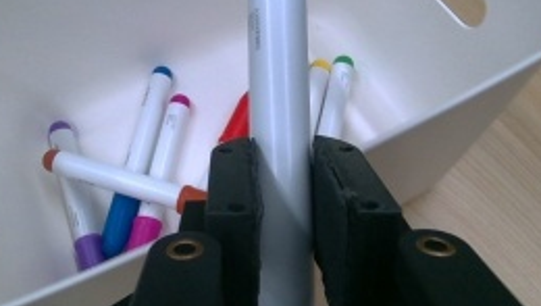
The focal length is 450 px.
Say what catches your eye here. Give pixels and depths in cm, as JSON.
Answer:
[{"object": "marker", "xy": [279, 88], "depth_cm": 10.7}]

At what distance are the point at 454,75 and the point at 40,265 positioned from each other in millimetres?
243

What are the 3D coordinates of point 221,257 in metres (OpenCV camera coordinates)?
(-0.008, 0.016, 0.070)

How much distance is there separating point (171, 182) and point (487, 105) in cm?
18.5

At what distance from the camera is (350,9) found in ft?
1.017

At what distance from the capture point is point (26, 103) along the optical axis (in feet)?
0.897

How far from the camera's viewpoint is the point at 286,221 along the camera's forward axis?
9.7cm

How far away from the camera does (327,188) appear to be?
88mm

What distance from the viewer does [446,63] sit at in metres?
0.258

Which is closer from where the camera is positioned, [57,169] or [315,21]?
[57,169]

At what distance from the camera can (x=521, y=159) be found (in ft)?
0.975

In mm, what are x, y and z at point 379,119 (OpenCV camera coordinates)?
(72, -22, 305)

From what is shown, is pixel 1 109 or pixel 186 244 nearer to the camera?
pixel 186 244

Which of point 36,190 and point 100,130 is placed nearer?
point 36,190

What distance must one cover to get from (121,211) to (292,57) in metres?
0.188

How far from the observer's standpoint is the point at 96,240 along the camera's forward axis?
260 mm

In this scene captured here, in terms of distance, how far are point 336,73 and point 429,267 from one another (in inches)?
10.01

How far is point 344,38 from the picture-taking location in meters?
0.324
